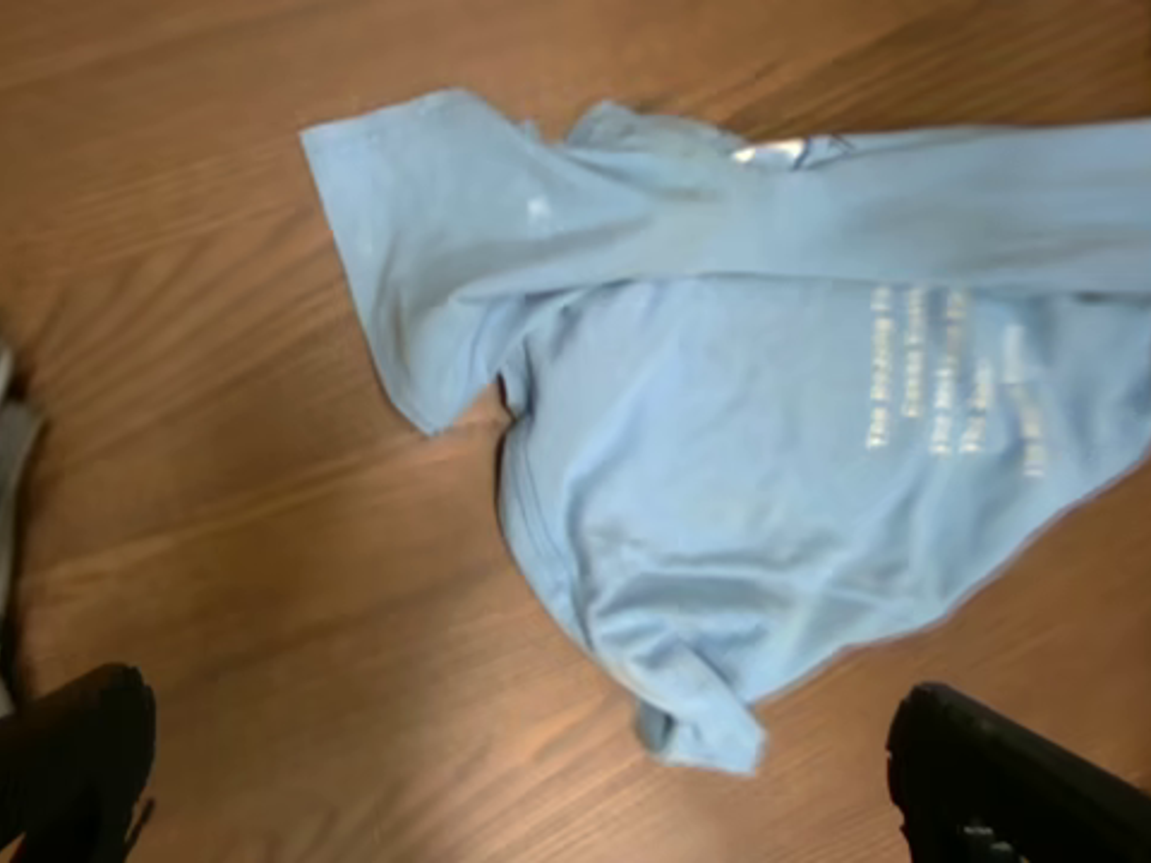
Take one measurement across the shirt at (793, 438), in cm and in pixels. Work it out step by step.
Actual size ~ 28.9 cm
Endpoints: (790, 685), (798, 141)
Size in the image = sqrt((798 - 790)**2 + (685 - 141)**2) = 544 px
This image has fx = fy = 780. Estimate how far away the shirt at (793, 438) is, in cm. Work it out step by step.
Distance = focal length * actual size / size in the image = 780 * 28.9 / 544 = 41.4 cm
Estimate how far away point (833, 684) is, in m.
0.433
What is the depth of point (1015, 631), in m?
0.451
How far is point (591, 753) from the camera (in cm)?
41.1
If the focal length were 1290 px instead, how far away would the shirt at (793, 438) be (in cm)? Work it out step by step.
Distance = focal length * actual size / size in the image = 1290 * 28.9 / 544 = 68.5 cm
